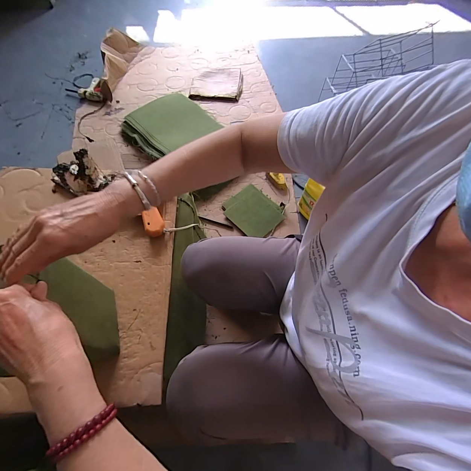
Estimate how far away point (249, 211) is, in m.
1.007
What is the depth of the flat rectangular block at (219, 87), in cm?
139.9
